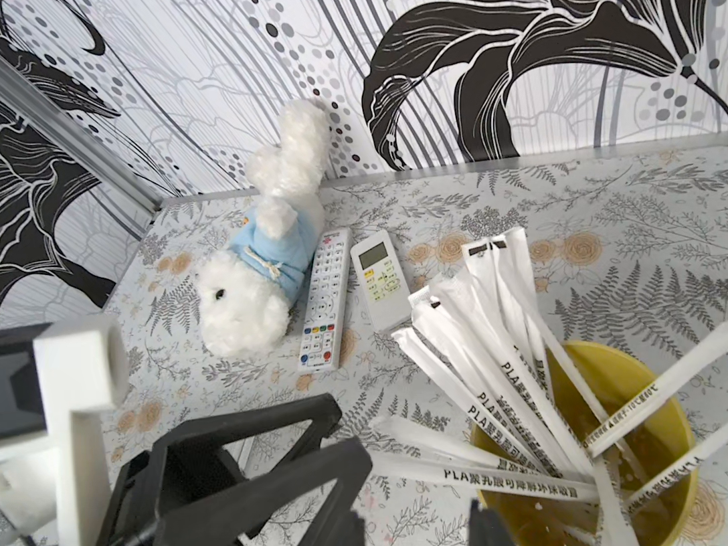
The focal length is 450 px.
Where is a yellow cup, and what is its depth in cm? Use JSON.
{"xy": [617, 376], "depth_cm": 26.6}
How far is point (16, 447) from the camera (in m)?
0.16
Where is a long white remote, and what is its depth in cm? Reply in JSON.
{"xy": [323, 318], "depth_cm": 53.2}
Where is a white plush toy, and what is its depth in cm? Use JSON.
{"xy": [251, 276], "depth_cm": 51.2}
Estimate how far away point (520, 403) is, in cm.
25.9
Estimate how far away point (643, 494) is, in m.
0.23
